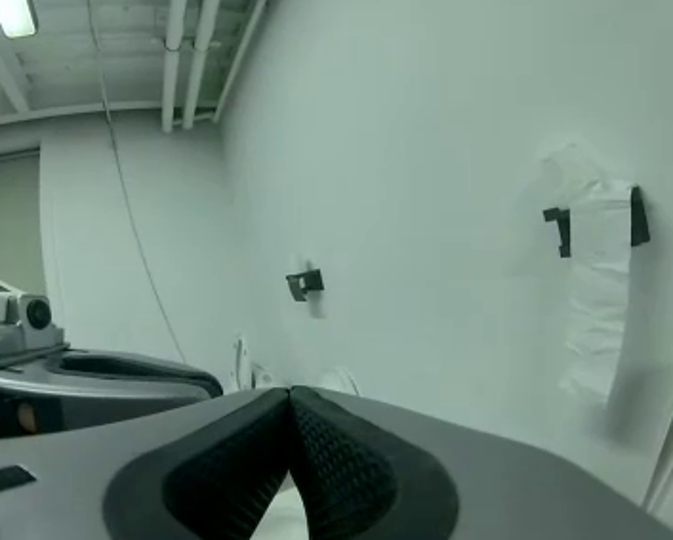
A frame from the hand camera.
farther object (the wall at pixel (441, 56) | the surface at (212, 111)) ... surface at (212, 111)
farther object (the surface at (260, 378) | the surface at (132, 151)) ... surface at (132, 151)
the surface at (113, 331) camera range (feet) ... 5.6
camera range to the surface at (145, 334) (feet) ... 6.0
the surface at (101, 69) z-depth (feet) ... 4.3
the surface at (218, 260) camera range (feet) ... 7.1
